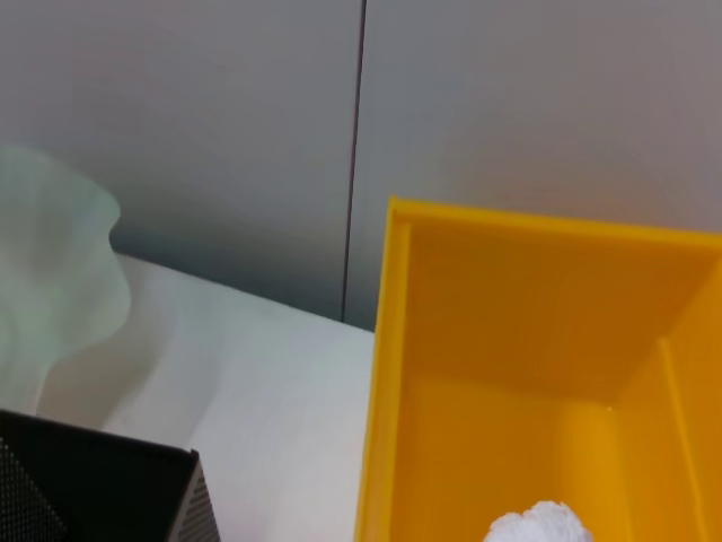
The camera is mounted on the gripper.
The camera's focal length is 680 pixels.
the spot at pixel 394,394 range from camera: 22.4 cm.
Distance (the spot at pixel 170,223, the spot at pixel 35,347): 10.0 cm.
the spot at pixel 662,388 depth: 29.9 cm.
